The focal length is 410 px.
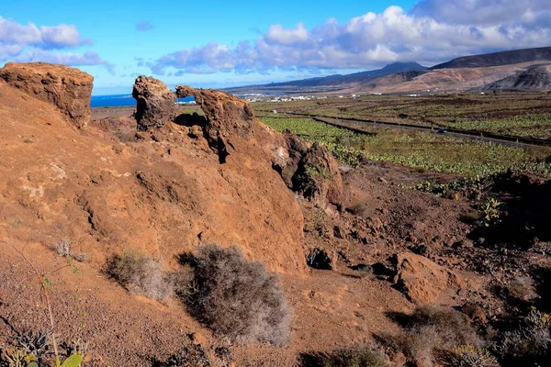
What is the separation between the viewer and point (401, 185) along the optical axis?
2356 centimetres

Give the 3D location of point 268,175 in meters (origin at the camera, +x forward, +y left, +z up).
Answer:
(12.47, 0.21, 0.24)

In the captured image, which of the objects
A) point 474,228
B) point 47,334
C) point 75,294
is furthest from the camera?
point 474,228

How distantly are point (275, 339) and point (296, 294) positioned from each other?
2005 mm

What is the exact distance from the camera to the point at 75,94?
34.9ft

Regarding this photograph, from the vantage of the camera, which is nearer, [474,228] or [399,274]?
[399,274]

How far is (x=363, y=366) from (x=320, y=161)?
10.8 m

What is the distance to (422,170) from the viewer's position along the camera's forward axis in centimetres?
2923

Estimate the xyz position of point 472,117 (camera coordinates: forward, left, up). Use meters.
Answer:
(67.94, -32.53, 10.84)

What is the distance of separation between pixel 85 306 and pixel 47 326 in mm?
683

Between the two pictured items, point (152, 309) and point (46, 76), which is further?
point (46, 76)

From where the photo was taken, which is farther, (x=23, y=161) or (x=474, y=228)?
(x=474, y=228)

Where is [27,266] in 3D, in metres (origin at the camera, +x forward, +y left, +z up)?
(6.79, 4.10, -1.37)

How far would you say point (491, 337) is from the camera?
9273mm

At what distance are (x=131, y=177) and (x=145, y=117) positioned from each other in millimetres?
5292

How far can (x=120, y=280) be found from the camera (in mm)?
7414

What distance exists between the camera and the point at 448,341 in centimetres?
879

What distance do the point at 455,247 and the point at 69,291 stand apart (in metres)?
12.9

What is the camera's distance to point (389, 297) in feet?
34.3

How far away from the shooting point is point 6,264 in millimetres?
6680

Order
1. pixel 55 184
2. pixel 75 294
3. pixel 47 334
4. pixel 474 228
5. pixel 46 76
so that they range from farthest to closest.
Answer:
pixel 474 228
pixel 46 76
pixel 55 184
pixel 75 294
pixel 47 334

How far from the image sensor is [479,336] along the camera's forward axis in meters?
9.36

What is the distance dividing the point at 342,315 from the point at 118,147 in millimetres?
6716
